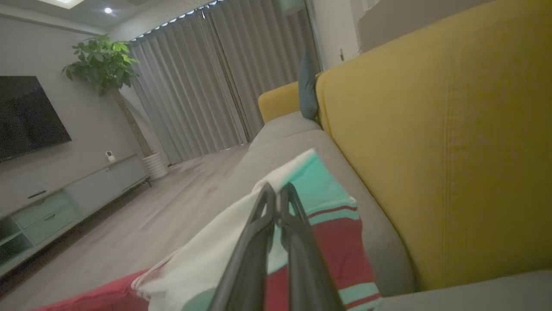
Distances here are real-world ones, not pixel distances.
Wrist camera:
distance from the point at (216, 116) to the point at (495, 265) is roughly 3.8 m
distance from the point at (232, 76) to the point at (296, 136) is roughly 2.6 m
distance from the point at (202, 60) to the point at (360, 62) is roughly 3.4 m
The depth of the point at (185, 177) is 2.8 m.
In camera coordinates, the point at (232, 76) has a depth of 3.4 m.
In camera coordinates, the point at (202, 60) has a depth of 3.3 m.
Seen from the camera, the point at (296, 136) lies further off than the point at (360, 62) by about 0.7 m.
From the lens, the point at (216, 116) is about 3.6 m away.
